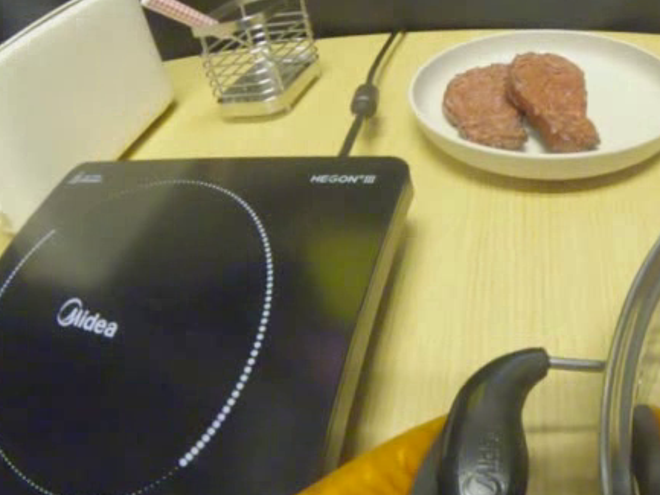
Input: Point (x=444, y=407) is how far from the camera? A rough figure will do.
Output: Roughly 21 centimetres.
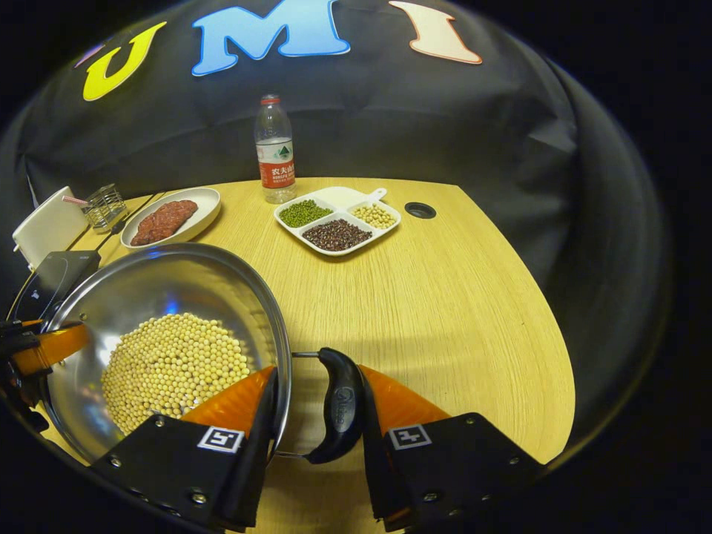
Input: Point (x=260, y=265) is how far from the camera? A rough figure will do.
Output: Roughly 28 centimetres.
